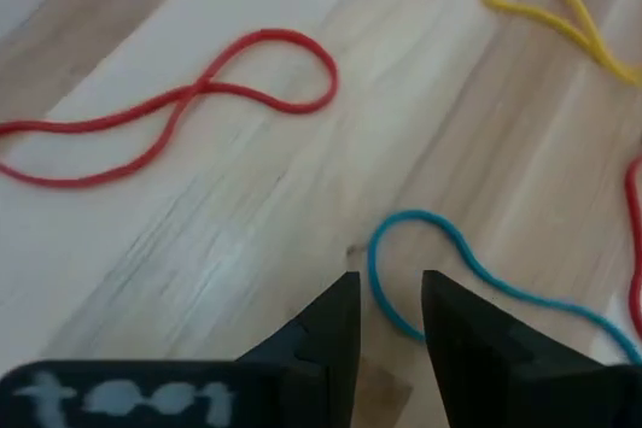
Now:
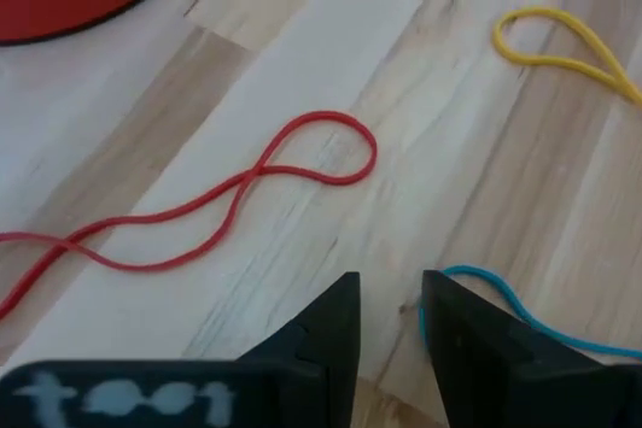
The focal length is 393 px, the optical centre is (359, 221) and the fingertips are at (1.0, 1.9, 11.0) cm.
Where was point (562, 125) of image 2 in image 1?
[531, 79]
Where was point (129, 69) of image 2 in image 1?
out of view
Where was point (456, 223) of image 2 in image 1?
[415, 165]
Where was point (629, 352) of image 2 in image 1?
[569, 306]
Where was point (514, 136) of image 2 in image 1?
[481, 84]
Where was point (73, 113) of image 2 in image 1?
out of view
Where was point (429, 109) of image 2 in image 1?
[398, 43]
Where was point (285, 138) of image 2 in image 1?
[235, 54]
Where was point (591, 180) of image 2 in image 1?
[553, 136]
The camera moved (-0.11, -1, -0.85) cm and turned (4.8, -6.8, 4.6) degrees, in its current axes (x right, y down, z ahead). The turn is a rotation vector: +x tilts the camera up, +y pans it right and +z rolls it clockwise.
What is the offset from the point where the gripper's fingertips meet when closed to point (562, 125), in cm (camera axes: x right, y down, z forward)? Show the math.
Match in image 1: (531, 79)
Lens distortion: small
With the camera's turn undone = (531, 79) rotated by (-4.8, 6.8, -4.6) degrees = (573, 93)
Parallax in y = 93 - 125 = -32 px
Pixels from centre = 93 - 221 = -128 px
Depth = (focal length · move down - pixels from centre · move ahead) / parallax = (393 · (-1) - (-128) · (-0.85)) / (-32) = (-393 - 108.8) / (-32) = -501.8 / (-32) = 15.7 cm
Right of the camera = (x - centre x) · depth / focal length = (562 - 359) · 15.7 / 393 = 8.1 cm
Down from the camera = (y - centre y) · depth / focal length = (125 - 221) · 15.7 / 393 = -3.8 cm
From the fingertips = (right, down, depth) - fingertips = (8.1, -3.8, 15.7) - (1.0, 1.9, 11.0) = (7.1, -5.7, 4.7) cm
Between the fingers? no
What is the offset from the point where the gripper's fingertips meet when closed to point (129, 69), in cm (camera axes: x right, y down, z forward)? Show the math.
Match in image 1: out of view, so can't triangulate
Depth ≈ 15.1 cm
Right of the camera ≈ -9.0 cm
Down from the camera ≈ -5.9 cm
From the fingertips = (right, down, depth) - fingertips = (-9.0, -5.9, 15.1) - (1.0, 1.9, 11.0) = (-10.0, -7.8, 4.1) cm
Between the fingers? no
